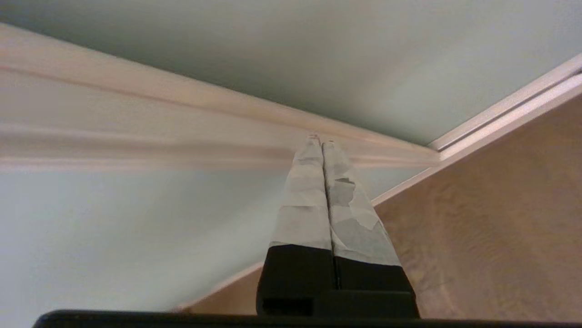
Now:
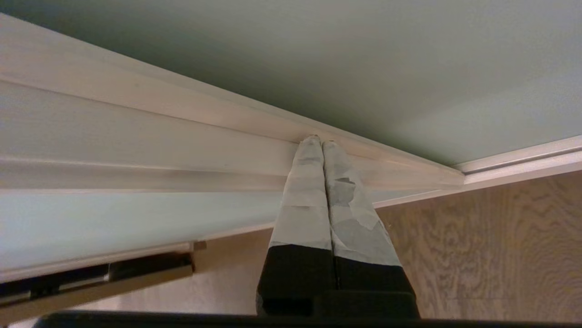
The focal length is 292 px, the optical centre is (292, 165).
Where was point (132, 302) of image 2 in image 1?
out of view
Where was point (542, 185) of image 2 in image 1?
[443, 177]
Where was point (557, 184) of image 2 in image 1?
[452, 174]
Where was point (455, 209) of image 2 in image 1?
[387, 216]
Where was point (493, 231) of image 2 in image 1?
[420, 226]
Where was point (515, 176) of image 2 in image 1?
[416, 177]
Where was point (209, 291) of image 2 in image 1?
out of view
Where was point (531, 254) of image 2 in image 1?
[454, 238]
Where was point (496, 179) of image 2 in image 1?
[403, 183]
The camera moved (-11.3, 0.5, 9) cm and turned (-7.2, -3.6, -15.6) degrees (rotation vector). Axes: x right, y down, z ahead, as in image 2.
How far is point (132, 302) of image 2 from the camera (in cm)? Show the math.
Same point in image 1: out of view, so can't triangulate
Depth by eye ≈ 140.6 cm
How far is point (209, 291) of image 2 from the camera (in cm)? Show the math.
Same point in image 1: out of view, so can't triangulate
Depth by eye ≈ 109.4 cm
